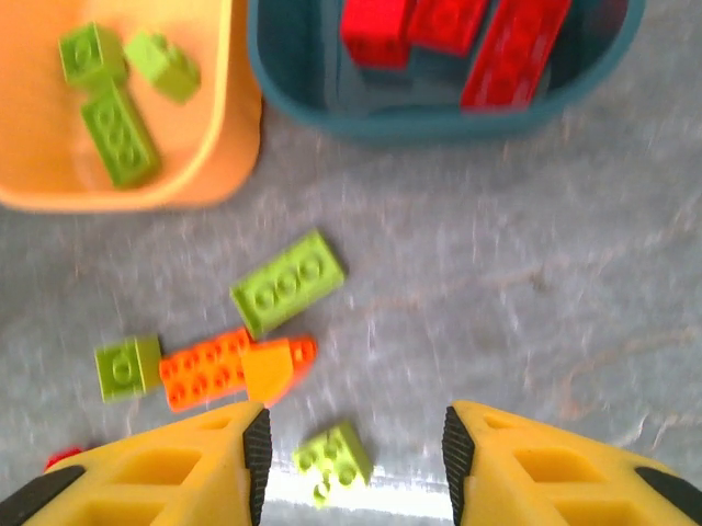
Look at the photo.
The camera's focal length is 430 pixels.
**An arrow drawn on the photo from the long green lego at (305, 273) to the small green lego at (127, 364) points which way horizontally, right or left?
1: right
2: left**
2: left

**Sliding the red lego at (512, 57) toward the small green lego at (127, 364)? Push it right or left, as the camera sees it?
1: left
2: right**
1: left

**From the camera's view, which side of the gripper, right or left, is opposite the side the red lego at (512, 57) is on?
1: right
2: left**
2: left

